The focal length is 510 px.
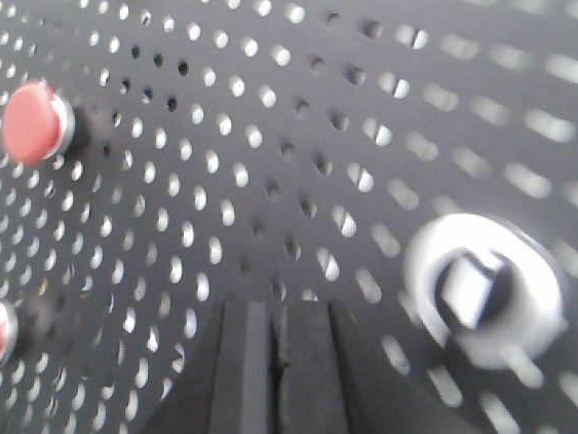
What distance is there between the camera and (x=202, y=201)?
21.1 centimetres

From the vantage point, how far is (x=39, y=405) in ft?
0.846

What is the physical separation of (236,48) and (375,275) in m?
0.107

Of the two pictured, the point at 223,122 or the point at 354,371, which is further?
the point at 223,122

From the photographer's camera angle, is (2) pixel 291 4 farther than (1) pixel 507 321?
Yes

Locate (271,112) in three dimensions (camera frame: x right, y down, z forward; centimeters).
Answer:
(-0.7, -4.1, 19.6)

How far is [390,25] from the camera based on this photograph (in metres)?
0.174

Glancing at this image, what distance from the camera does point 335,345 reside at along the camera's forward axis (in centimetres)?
9.5

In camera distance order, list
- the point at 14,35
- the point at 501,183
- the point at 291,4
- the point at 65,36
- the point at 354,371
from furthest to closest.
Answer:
the point at 14,35 → the point at 65,36 → the point at 291,4 → the point at 501,183 → the point at 354,371

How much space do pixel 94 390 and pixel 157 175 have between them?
0.107 m

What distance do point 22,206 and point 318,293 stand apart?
178 millimetres

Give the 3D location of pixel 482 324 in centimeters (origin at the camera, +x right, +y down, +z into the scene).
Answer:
(5.3, 3.0, 14.5)

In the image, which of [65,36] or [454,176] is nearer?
[454,176]

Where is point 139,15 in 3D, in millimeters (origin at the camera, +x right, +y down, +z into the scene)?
(-70, -94, 236)

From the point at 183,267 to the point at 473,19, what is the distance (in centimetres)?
14.3

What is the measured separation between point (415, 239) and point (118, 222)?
0.455 ft

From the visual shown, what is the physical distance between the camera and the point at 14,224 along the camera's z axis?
0.272m

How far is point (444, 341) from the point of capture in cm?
15.8

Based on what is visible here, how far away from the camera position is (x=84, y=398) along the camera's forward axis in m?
0.244

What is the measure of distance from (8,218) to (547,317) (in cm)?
26.2

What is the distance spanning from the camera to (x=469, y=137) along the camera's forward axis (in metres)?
0.161

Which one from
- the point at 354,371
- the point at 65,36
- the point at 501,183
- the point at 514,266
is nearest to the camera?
the point at 354,371

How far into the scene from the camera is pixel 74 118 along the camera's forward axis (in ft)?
0.806
